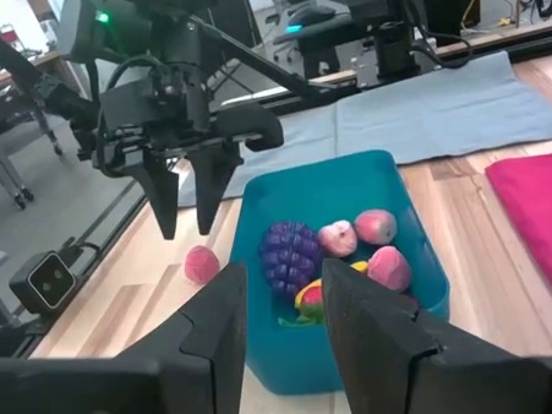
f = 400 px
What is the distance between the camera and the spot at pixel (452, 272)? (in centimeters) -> The spot at pixel (452, 272) sits about 29.8 cm away.
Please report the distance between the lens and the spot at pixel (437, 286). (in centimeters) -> The camera is 22.6 cm from the spot at pixel (437, 286).
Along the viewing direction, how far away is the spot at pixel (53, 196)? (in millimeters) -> Its depth is about 3053 mm.
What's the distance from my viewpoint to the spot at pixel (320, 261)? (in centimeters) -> 31.7 cm.
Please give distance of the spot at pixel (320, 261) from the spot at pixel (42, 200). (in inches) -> They're about 130.9 in apart.
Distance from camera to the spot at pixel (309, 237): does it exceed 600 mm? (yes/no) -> no
